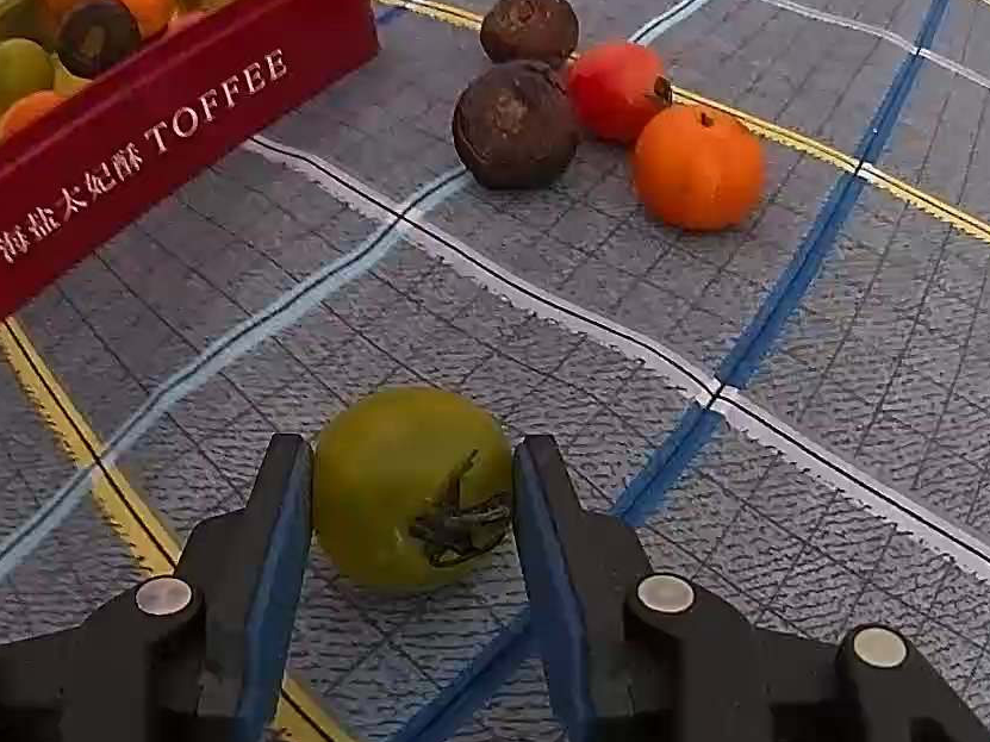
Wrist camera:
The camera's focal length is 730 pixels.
A horizontal line sweeps down the photo from the top edge. Which of the green fruit seen at (412, 482) or the dark brown fruit seen at (518, 133) does it touch first? Return JSON. -> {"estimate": "the dark brown fruit"}
Would it be correct to say the dark brown fruit seen at (518, 133) sits farther from the lens than the green fruit seen at (412, 482)? Return JSON. -> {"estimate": "yes"}
Treating the image as a 2D array with row 0 at the bottom, is the dark brown fruit seen at (518, 133) in a lower-numbered row than the green fruit seen at (412, 482)? Return JSON. -> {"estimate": "no"}
